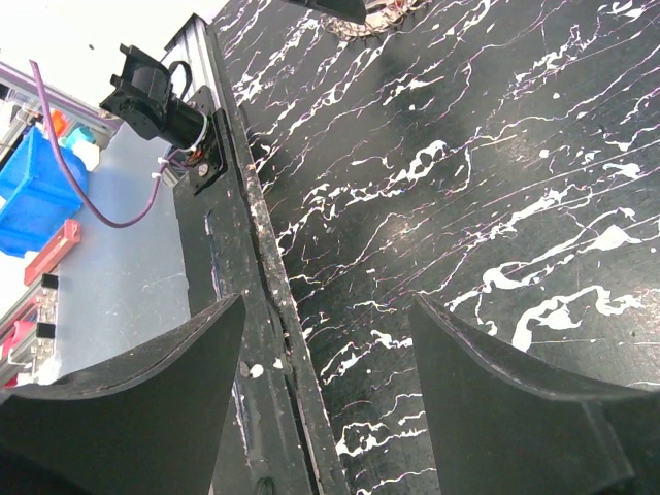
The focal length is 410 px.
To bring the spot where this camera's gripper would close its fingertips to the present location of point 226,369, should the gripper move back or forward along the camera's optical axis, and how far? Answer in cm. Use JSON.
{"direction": "back", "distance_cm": 2.3}

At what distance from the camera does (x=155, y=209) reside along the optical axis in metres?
0.640

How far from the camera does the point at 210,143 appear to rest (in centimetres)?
58.5

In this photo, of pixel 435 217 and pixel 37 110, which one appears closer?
pixel 435 217

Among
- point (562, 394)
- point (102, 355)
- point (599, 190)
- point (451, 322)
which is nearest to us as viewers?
point (562, 394)

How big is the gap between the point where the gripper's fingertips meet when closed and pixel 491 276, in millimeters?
192

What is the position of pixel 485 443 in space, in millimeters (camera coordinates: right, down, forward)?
(31, 39, 81)

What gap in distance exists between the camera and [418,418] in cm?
30.1

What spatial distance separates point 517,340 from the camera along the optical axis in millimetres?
276

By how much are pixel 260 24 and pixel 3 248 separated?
0.724 m

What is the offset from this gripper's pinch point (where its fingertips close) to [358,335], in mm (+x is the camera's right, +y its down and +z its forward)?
(26, 53, 202)

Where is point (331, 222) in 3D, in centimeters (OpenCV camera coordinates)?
(0.1, -3.0, 40.9)

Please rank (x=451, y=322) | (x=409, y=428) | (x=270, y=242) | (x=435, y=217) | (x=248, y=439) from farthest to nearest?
(x=270, y=242)
(x=248, y=439)
(x=435, y=217)
(x=409, y=428)
(x=451, y=322)

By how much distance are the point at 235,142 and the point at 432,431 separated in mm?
510

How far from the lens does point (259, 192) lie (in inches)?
19.40

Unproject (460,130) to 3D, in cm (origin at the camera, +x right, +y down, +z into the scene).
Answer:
(11.3, -10.5, 35.0)

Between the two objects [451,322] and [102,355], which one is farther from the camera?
[102,355]

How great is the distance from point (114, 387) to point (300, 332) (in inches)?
12.96

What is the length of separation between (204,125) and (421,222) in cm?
38.8

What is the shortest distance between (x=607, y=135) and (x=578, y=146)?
1.9 centimetres

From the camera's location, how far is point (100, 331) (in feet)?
2.084

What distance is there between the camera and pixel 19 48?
16.85 inches

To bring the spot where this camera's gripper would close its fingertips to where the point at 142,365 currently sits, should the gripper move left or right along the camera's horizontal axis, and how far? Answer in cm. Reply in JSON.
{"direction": "left", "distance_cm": 3.7}

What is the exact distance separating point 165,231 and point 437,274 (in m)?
0.433

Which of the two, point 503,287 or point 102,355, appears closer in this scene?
point 503,287

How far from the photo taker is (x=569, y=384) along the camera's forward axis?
0.233 ft

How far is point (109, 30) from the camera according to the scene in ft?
2.407
